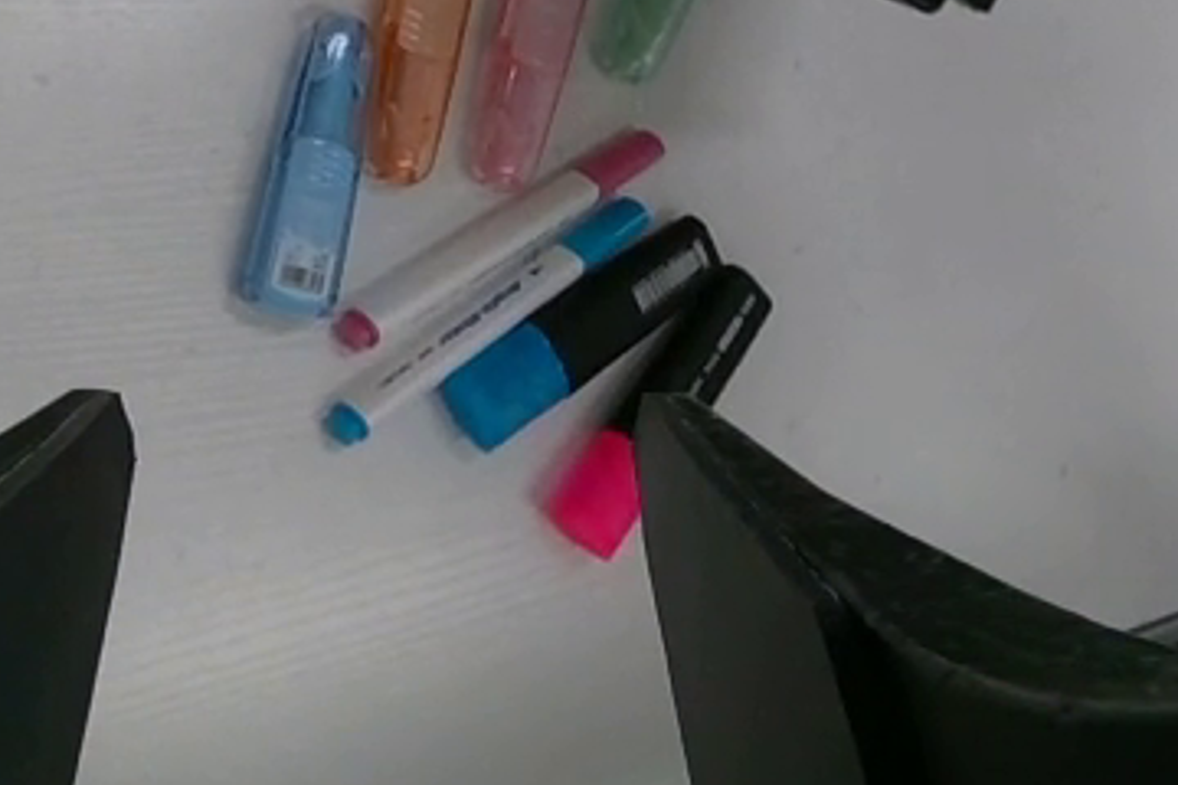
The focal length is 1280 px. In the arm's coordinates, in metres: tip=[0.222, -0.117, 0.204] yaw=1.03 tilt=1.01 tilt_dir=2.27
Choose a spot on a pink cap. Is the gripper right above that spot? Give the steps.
Pink cap: pixel (620, 161)
Spot straight below the gripper: (46, 368)
Error right in the image ≈ 0.173 m
Error up in the image ≈ 0.060 m
Image right, in the arm's axes = (cos(yaw), sin(yaw)) = (cos(1.03), sin(1.03)) = (0.515, 0.857)
Image up, in the arm's axes = (-sin(yaw), cos(yaw)) = (-0.857, 0.515)
Move = error right * image right + error up * image up = 0.173 * (0.515, 0.857) + 0.060 * (-0.857, 0.515) = (0.038, 0.179) m
Target = tip + move = (0.222, -0.117) + (0.038, 0.179) = (0.260, 0.062) m
Length of the move = sqrt(0.038^2 + 0.179^2) = 0.183 m
Lined up (within 0.02 m)? 0.183 >= 0.02, so no
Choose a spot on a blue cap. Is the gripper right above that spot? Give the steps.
Blue cap: pixel (518, 377)
Spot straight below the gripper: (46, 368)
Error right in the image ≈ 0.133 m
Error up in the image ≈ -0.005 m
Image right, in the arm's axes = (cos(yaw), sin(yaw)) = (cos(1.03), sin(1.03)) = (0.515, 0.857)
Image up, in the arm's axes = (-sin(yaw), cos(yaw)) = (-0.857, 0.515)
Move = error right * image right + error up * image up = 0.133 * (0.515, 0.857) + (-0.005) * (-0.857, 0.515) = (0.073, 0.111) m
Target = tip + move = (0.222, -0.117) + (0.073, 0.111) = (0.295, -0.006) m
Length of the move = sqrt(0.073^2 + 0.111^2) = 0.133 m
Lined up (within 0.02 m)? 0.133 >= 0.02, so no
